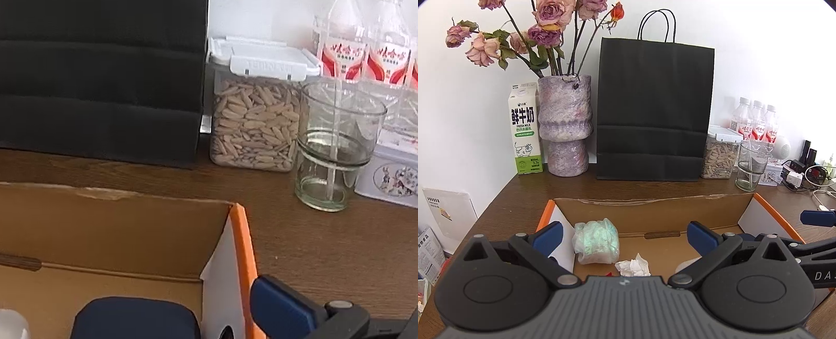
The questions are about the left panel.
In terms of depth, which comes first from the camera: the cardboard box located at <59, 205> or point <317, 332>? Point <317, 332>
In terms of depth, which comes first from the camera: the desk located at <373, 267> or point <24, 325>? Point <24, 325>
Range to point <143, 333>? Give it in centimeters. Approximately 20.6 cm
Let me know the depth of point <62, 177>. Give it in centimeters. Approximately 41.4 cm
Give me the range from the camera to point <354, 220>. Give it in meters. Approximately 0.400 m
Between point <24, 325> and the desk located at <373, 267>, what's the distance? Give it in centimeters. Approximately 27.6 cm
